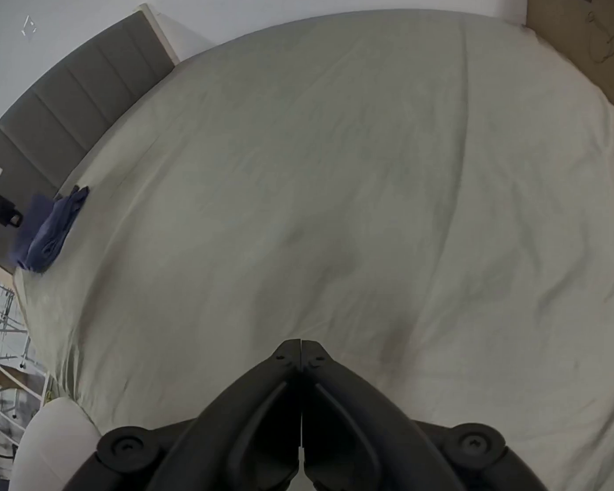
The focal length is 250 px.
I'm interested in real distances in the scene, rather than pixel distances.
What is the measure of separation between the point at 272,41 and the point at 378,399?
2.666 ft

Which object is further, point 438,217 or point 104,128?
point 104,128

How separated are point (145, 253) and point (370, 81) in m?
0.364

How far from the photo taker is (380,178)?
20.7 cm

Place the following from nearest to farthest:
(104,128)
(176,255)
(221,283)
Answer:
(221,283), (176,255), (104,128)

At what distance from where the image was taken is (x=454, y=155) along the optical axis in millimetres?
199

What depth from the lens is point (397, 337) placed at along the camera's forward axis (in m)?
0.144

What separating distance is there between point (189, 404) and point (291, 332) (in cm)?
9.9

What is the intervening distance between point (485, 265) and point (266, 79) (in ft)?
1.467

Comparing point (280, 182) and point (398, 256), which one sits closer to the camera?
point (398, 256)

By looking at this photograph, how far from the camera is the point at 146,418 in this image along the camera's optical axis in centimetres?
14.8

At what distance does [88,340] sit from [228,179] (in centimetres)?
25.4

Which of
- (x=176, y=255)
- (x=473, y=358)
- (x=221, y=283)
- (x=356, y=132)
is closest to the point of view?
(x=473, y=358)

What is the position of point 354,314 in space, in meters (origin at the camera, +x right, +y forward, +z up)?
(0.031, 0.157, -0.045)

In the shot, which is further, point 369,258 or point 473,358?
point 369,258

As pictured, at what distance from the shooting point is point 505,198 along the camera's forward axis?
16.5 cm

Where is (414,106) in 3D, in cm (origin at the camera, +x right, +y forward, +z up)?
(12.7, 24.7, 16.0)

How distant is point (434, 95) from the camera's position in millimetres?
250

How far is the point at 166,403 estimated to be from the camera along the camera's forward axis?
0.502 feet

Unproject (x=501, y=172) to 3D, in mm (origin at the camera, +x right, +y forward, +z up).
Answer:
(178, 177, 64)

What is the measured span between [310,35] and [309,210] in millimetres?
597

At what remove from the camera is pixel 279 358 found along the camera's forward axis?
93mm

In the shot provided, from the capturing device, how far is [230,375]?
155mm
